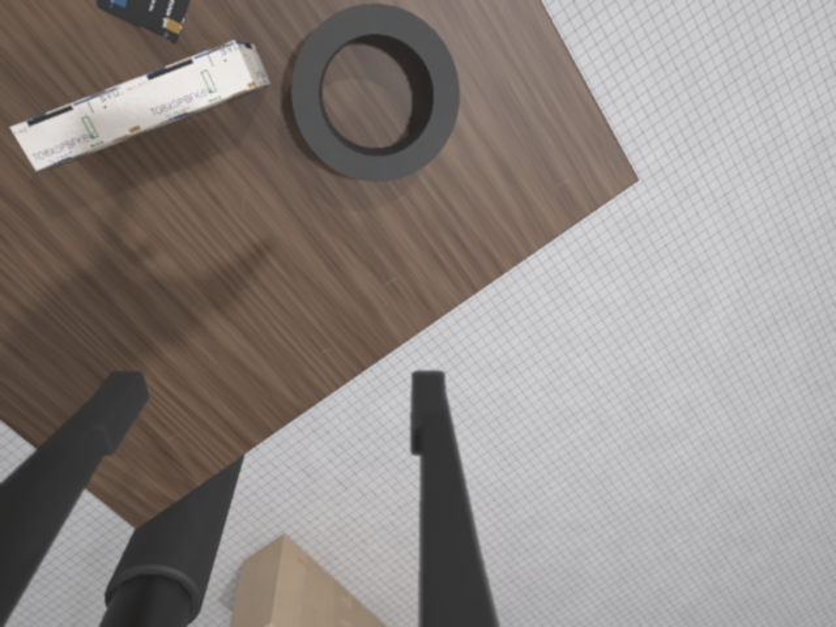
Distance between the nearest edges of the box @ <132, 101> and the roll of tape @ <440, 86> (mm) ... 19 mm
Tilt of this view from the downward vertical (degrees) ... 23 deg
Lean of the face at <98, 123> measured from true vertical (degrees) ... 90 deg
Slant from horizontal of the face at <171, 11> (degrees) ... 0 deg
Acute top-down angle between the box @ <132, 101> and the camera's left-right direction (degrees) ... 19 deg
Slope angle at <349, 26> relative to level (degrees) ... 0 deg
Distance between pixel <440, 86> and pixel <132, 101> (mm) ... 191 mm
